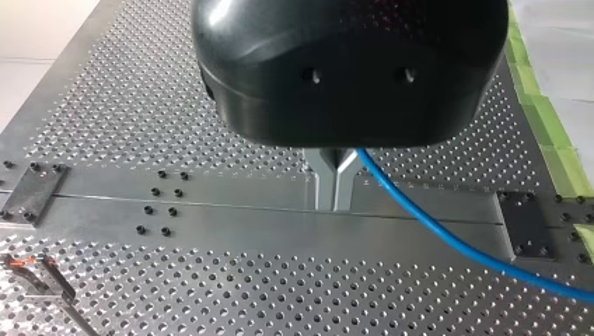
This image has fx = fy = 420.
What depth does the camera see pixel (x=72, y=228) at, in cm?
51.9 centimeters
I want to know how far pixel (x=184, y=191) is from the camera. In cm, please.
56.0 centimeters
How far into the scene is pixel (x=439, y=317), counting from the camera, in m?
0.460 meters
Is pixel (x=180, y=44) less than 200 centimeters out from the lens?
yep
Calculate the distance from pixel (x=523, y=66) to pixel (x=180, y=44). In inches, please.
24.3 inches
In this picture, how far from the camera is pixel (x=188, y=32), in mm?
806 millimeters
